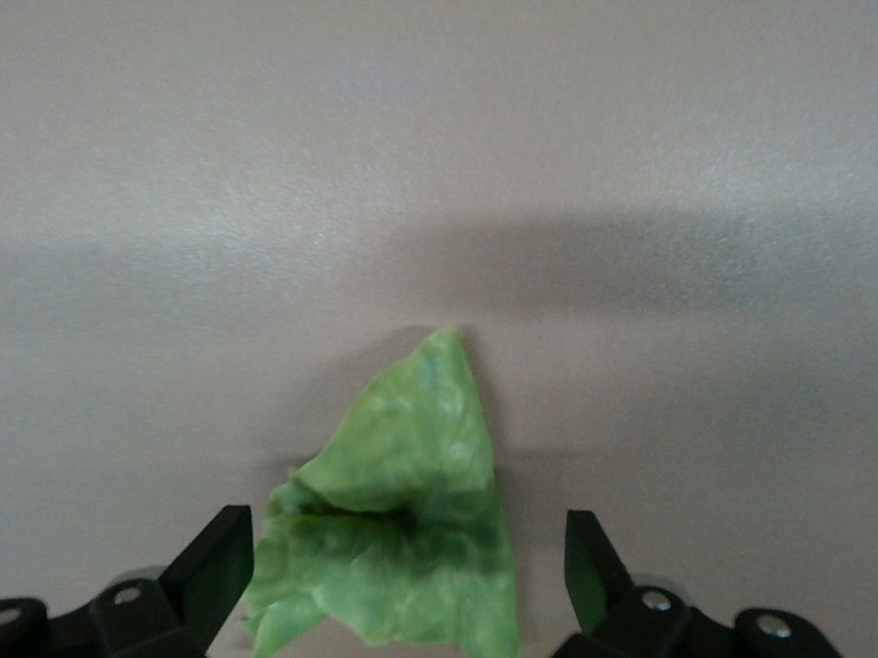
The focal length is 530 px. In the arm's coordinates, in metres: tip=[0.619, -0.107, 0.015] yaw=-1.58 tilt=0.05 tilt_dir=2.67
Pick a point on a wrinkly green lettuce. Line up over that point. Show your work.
Wrinkly green lettuce: pixel (386, 540)
Going straight down, the gripper lands at: (411, 528)
Offset right in the picture ≈ -0.008 m
Offset up in the picture ≈ -0.004 m
Picture right, in the arm's axes = (cos(yaw), sin(yaw)) = (cos(-1.58), sin(-1.58)) = (-0.009, -1.000)
Picture up, in the arm's axes = (-sin(yaw), cos(yaw)) = (1.000, -0.009)
Move = offset right * picture right + offset up * picture up = -0.008 * (-0.009, -1.000) + (-0.004) * (1.000, -0.009) = (-0.004, 0.008) m
Goal = tip + move = (0.619, -0.107) + (-0.004, 0.008) = (0.615, -0.099) m
Distance to move = sqrt((-0.004)^2 + 0.008^2) = 0.009 m
Lined up before the move (within 0.02 m)? 0.009 < 0.02, so yes
